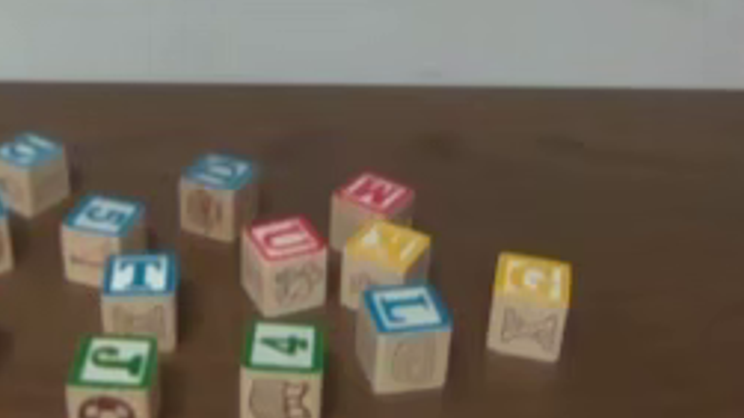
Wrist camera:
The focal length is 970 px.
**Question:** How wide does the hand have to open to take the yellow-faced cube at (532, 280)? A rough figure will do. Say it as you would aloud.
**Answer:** twenty-nine millimetres

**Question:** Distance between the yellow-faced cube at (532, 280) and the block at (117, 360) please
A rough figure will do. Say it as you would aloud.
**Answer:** one hundred seventy-five millimetres

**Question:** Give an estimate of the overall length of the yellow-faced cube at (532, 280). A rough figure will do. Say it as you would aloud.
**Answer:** forty-two millimetres

